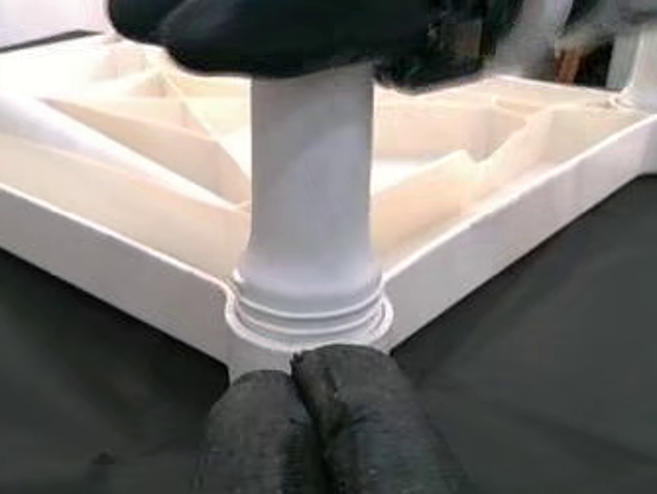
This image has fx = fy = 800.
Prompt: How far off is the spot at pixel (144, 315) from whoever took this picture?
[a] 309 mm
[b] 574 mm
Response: [a] 309 mm

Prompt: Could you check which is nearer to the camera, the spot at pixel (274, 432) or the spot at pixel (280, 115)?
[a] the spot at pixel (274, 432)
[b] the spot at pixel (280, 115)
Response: [a] the spot at pixel (274, 432)

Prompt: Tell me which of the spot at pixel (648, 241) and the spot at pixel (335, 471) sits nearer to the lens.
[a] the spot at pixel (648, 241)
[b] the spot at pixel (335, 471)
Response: [b] the spot at pixel (335, 471)

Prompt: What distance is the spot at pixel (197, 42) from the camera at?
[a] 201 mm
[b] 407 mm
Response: [a] 201 mm

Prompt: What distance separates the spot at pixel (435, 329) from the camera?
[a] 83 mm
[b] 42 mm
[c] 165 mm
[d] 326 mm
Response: [d] 326 mm

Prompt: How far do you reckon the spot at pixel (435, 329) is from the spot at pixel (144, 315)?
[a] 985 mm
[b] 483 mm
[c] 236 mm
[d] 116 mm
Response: [d] 116 mm

